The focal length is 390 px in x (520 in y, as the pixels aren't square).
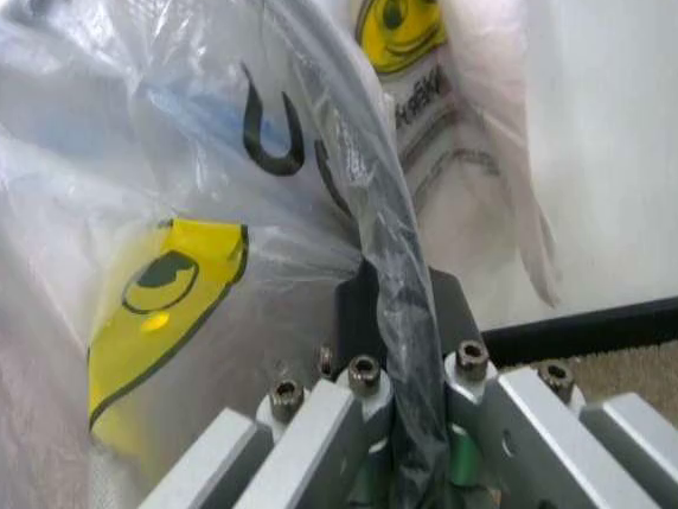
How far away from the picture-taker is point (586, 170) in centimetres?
37.6

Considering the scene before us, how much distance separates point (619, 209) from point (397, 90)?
0.249 metres

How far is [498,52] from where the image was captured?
0.766ft

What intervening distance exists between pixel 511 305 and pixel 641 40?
23.5 centimetres

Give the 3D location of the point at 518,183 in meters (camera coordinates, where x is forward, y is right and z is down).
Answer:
(0.270, 0.127, -0.038)

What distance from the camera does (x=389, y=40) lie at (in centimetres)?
33.0

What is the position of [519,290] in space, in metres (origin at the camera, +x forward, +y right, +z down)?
(0.446, 0.212, 0.031)

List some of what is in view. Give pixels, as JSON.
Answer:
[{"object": "garbage bag", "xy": [197, 216]}]

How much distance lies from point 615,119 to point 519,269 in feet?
0.469

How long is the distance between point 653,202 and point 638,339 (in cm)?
14.4

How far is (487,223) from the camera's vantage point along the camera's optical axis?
40.0 centimetres

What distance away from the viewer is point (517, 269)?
43.0cm

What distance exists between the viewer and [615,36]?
321mm

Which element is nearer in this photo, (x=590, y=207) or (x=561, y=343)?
(x=590, y=207)

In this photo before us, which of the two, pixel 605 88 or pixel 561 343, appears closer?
pixel 605 88

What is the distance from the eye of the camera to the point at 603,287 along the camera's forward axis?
1.409 ft

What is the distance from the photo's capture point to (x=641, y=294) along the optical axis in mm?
422
